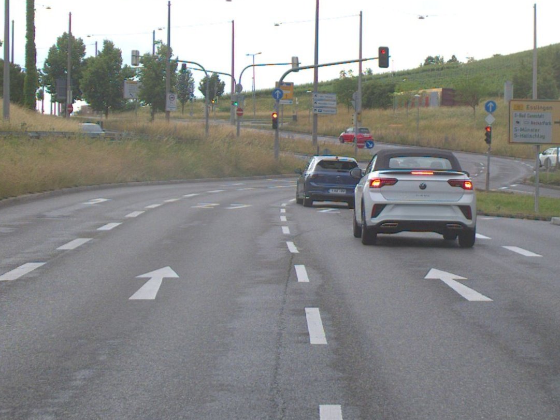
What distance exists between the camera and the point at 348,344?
13084 millimetres

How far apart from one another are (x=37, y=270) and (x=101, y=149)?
43.5 meters

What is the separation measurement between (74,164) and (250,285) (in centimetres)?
3491

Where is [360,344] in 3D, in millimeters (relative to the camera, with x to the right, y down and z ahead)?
(586, 968, 12935)

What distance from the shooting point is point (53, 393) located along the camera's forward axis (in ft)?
33.9

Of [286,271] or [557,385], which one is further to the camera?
[286,271]

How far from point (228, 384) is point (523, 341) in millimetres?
3389

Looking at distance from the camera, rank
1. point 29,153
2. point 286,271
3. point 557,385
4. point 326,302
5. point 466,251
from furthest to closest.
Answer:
point 29,153
point 466,251
point 286,271
point 326,302
point 557,385

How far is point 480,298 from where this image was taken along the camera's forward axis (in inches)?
668

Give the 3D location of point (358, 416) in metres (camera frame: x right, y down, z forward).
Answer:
(0.43, 1.11, 9.63)

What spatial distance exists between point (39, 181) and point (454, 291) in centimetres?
3058

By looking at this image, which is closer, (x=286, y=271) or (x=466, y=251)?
(x=286, y=271)

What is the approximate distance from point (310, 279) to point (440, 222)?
8229mm

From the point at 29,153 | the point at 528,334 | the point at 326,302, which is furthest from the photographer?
the point at 29,153

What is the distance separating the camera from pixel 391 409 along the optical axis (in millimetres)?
9767

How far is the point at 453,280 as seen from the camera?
751 inches

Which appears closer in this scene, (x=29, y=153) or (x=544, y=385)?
(x=544, y=385)

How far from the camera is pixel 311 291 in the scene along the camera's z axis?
57.4 feet

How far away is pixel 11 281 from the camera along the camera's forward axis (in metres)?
18.5

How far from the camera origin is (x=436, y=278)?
19.4 metres

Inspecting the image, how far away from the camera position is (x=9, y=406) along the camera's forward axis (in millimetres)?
9937

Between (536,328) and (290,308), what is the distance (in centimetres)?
248

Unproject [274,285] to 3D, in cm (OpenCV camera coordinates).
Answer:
(-5, 76, 1820)
